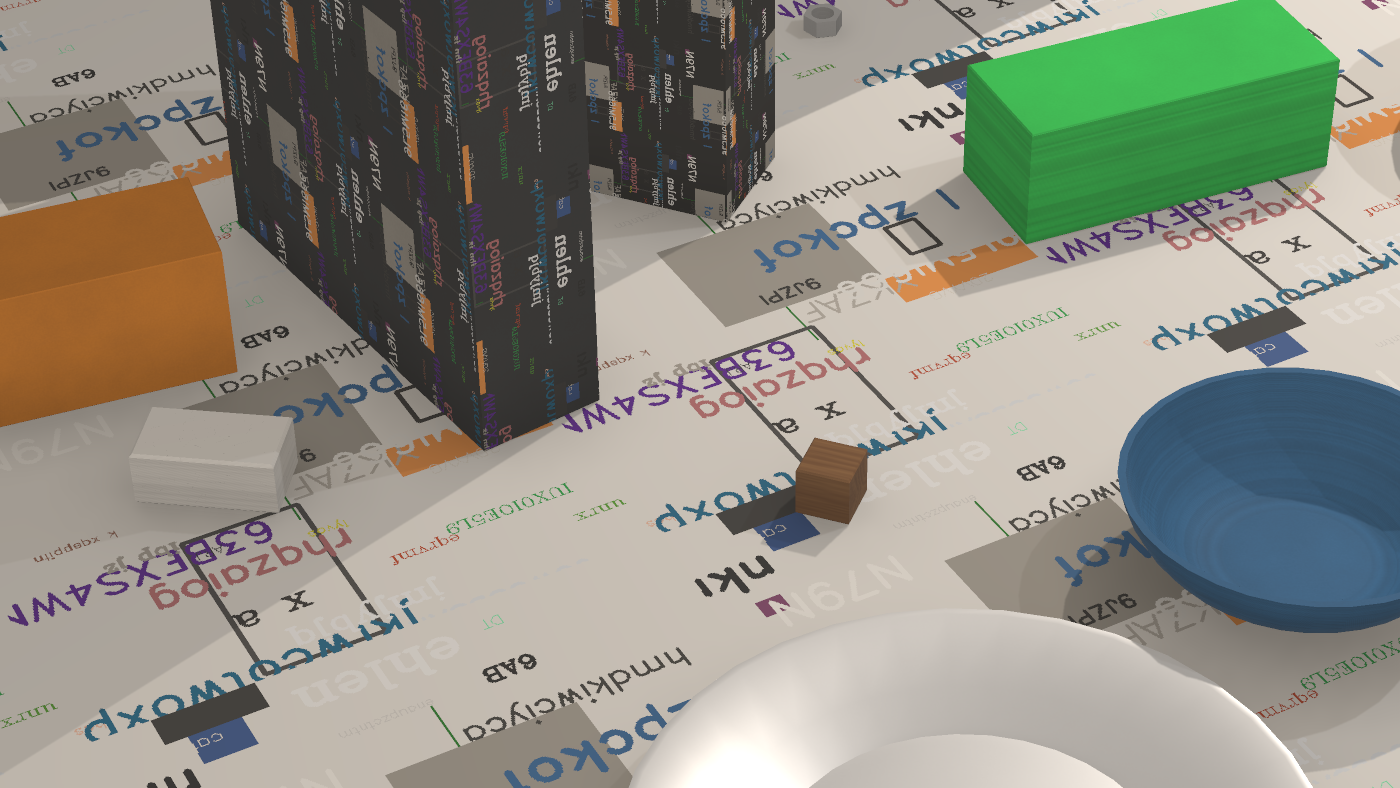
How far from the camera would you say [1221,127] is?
1.362 meters

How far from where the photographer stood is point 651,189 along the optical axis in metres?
1.379

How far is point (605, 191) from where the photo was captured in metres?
1.390

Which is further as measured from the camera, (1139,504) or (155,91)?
(155,91)

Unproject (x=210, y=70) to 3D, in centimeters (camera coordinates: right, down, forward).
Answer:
(-22.7, -15.0, 147.7)

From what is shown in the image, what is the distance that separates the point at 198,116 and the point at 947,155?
34.0cm

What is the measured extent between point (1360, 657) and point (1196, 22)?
0.352m

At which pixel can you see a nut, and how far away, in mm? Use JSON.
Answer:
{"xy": [822, 20], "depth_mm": 1487}

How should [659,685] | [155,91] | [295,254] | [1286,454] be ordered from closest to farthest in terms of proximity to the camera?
[659,685] < [1286,454] < [295,254] < [155,91]

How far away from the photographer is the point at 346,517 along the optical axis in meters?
1.222

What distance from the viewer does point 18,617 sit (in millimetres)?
1180

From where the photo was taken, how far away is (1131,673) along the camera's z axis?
1.124m

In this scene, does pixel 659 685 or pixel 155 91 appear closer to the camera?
pixel 659 685

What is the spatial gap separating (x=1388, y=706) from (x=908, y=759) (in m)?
0.174

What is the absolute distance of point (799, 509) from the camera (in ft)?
3.996

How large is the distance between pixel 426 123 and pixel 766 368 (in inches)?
7.56

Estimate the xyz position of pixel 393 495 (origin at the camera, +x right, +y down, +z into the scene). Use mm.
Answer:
(-118, 39, 1232)

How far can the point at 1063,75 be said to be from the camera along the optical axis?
135.9 cm
